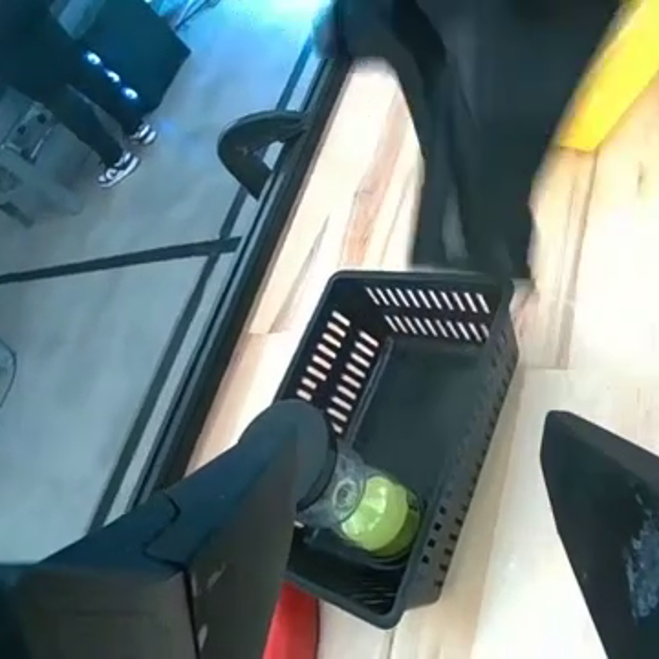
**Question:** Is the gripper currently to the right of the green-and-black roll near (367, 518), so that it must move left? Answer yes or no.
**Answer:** yes

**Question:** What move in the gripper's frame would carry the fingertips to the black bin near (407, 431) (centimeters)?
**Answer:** Move 0.7 cm right, 10.2 cm down and 18.6 cm forward.

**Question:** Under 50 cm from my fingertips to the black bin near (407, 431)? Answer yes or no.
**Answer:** yes

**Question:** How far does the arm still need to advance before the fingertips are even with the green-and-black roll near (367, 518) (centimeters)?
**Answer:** 12.3 cm in the pointing direction.

